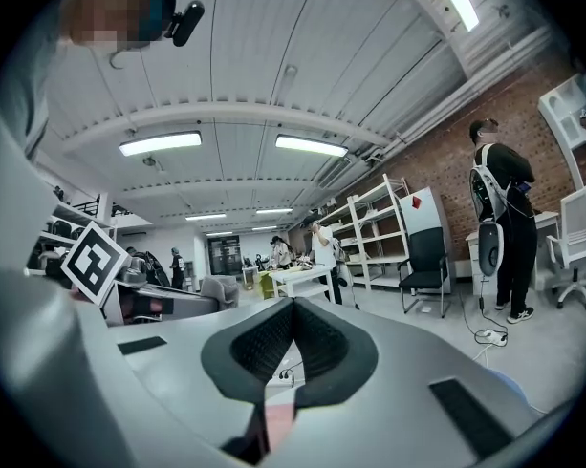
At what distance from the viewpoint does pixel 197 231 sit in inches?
205.53

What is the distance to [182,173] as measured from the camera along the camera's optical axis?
2403 mm

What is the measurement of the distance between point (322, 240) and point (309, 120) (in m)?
1.64

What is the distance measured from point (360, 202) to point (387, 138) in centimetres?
144.3

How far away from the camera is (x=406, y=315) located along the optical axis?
132.6 centimetres

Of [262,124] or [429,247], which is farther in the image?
[262,124]

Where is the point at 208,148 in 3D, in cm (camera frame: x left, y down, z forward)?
(141.5, -141.2, 200.0)

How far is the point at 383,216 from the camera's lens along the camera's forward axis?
252.8cm

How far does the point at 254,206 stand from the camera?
4881 millimetres

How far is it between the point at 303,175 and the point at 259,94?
7.426 feet

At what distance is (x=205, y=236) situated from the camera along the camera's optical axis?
17.608ft

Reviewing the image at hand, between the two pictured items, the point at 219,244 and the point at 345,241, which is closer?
the point at 345,241

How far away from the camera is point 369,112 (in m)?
1.67

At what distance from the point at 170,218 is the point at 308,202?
4.92m

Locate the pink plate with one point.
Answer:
[276, 422]

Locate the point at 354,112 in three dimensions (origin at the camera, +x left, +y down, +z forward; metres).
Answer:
(-0.931, -1.850, 1.688)

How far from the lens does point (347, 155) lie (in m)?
2.63

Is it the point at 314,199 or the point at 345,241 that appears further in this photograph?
the point at 314,199
